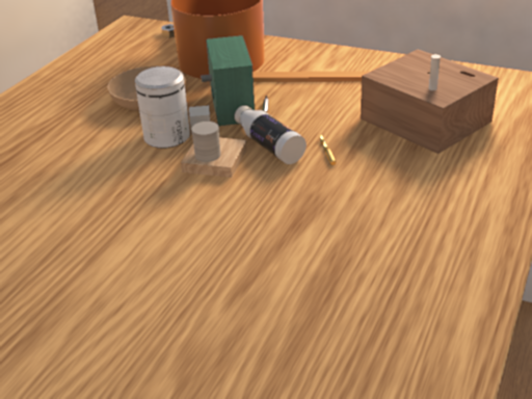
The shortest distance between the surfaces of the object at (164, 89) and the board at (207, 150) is 0.024 m.
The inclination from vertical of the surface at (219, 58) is 90°.
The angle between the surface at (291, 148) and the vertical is 0°.
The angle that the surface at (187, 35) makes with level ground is 89°.
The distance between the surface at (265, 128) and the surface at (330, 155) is 0.108 m.
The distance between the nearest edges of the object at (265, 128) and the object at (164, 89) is 0.075 m.
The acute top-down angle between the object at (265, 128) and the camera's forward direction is 32°.
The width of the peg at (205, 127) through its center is 0.039 m.
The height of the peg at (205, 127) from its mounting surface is 0.047 m.
